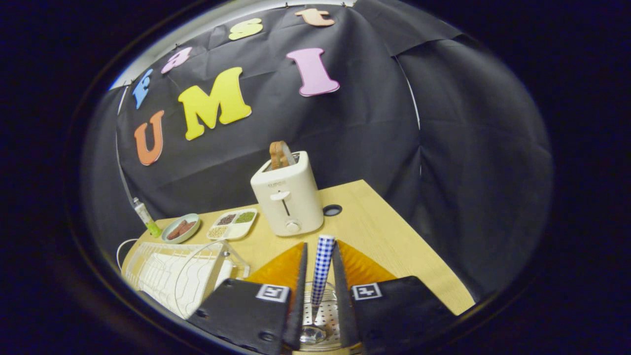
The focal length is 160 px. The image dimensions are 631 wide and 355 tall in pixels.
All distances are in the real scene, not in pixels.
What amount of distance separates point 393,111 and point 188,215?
106.4 cm

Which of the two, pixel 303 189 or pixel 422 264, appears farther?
pixel 303 189

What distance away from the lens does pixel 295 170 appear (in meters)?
0.294

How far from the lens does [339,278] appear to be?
0.081 metres

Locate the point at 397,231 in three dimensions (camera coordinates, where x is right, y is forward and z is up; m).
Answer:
(0.158, 0.284, -0.118)

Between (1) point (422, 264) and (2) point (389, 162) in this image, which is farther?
(2) point (389, 162)

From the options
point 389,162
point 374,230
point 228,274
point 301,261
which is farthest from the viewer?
point 389,162

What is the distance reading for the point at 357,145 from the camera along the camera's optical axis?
2.081 ft

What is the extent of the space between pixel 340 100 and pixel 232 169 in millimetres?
555

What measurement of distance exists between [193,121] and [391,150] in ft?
3.000

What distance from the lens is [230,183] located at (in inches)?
24.17

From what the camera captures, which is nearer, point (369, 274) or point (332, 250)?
point (369, 274)

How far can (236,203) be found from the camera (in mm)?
647

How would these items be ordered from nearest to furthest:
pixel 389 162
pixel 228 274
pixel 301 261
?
1. pixel 301 261
2. pixel 228 274
3. pixel 389 162

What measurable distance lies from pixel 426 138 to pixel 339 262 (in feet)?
2.348

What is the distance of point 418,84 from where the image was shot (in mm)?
451

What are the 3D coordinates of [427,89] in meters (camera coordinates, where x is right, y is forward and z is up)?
(0.441, 0.419, 0.433)

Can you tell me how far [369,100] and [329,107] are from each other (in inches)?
7.29

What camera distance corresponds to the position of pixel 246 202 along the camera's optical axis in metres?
0.651

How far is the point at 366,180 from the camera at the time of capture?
2.256ft

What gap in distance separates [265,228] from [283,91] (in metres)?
0.568

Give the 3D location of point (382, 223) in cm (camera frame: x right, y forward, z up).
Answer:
(14.0, 32.7, -10.6)

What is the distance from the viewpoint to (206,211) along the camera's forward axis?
634mm
